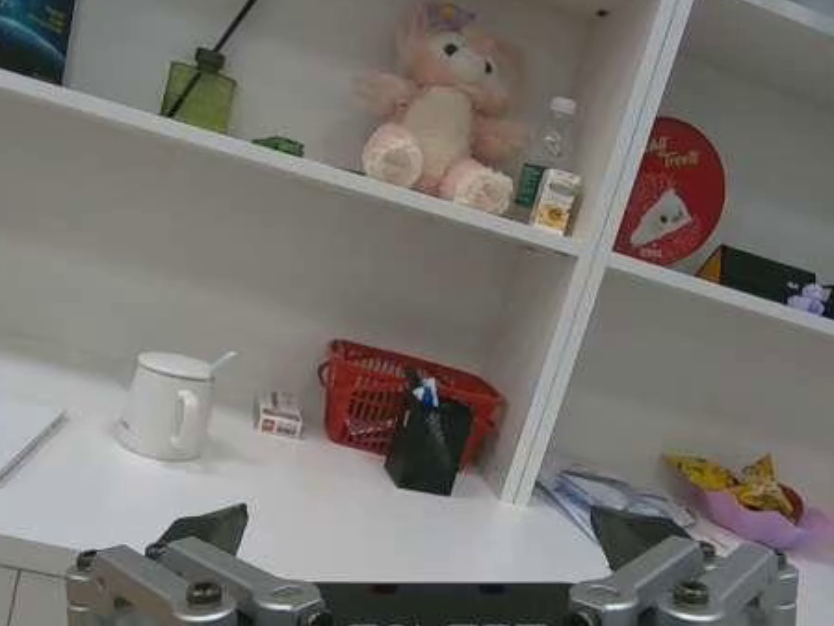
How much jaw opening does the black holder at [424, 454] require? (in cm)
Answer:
8.7 centimetres.
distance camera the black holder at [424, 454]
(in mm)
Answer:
884 millimetres.
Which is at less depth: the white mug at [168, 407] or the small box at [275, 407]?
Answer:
The white mug.
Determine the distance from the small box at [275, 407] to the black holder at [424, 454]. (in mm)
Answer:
233 millimetres.
